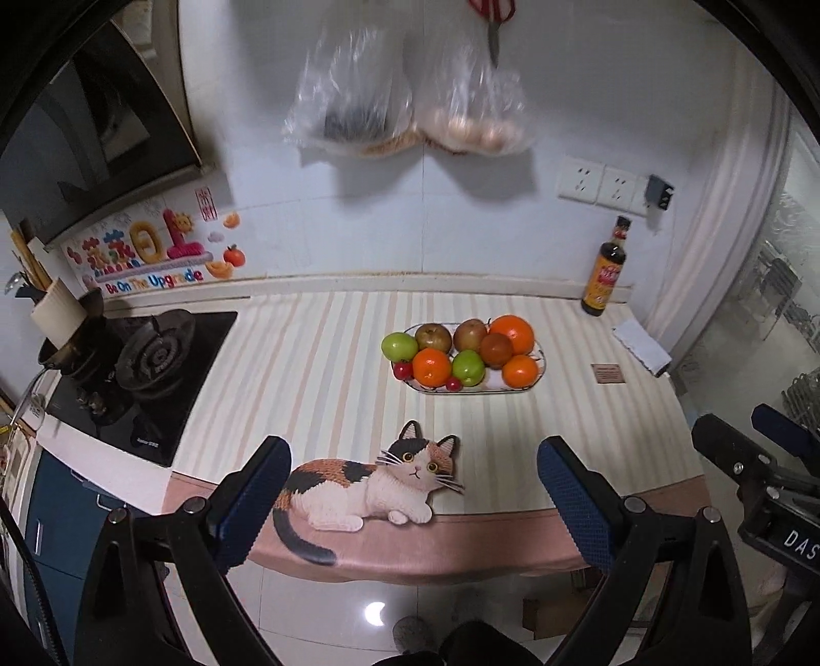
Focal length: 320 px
> To slide the sauce bottle located at [610, 259] horizontally in the image until it touches the green apple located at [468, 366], which way does the sauce bottle located at [610, 259] move, left or right?
1) right 2) left
2) left
> Should the camera pan left to bring the sauce bottle located at [610, 259] to the centre of the shot?
1) no 2) yes
1) no
> Reading the image line by line, starting at the top like a page of text, which of the sauce bottle located at [610, 259] or the green apple comes later?
1) the sauce bottle 2) the green apple
2) the green apple
> If this photo were rotated 180 degrees, which would then sit nearer the bottom edge, the green apple or the sauce bottle located at [610, 259]?
1) the sauce bottle 2) the green apple
1) the sauce bottle
